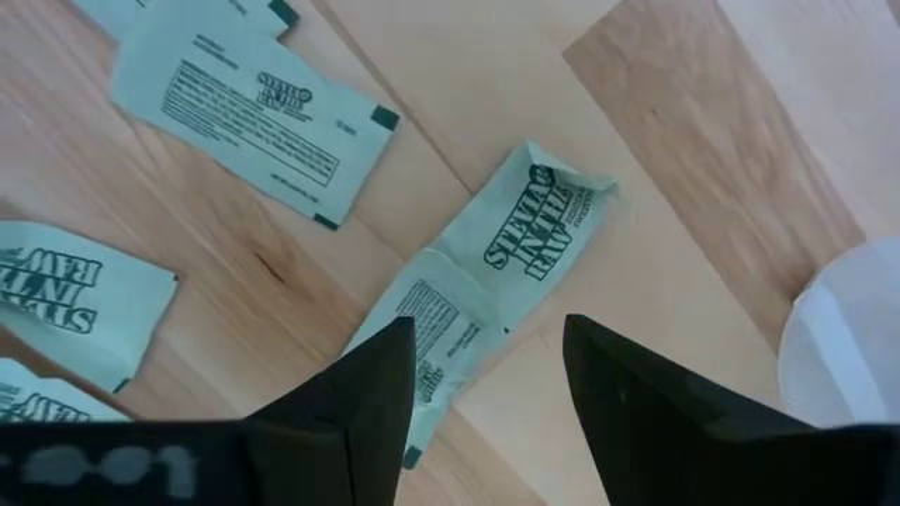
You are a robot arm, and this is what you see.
> you're the gripper. is the Stevia sachet at 471,301 less than 4 cm from your fingertips? (Y/N)
Y.
